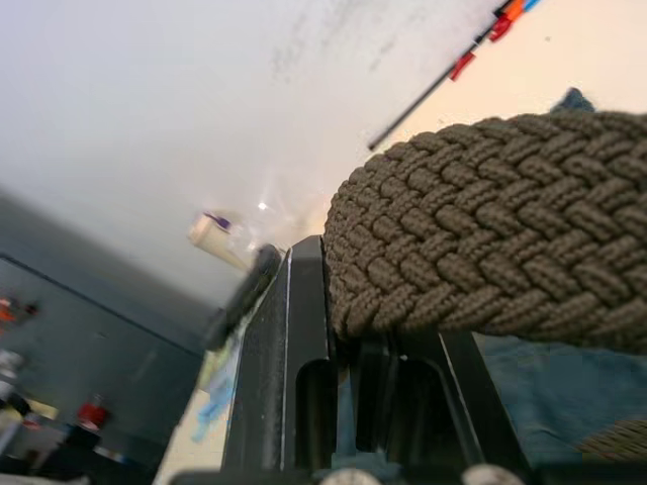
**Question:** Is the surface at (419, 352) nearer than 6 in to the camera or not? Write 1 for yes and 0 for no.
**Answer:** 1

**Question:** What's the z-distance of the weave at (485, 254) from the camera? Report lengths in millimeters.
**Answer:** 59 mm

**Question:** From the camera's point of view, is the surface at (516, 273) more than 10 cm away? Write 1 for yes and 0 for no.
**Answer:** 0

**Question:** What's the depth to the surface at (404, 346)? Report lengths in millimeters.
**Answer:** 64 mm

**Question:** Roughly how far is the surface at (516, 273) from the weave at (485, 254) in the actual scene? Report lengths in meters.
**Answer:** 0.005 m

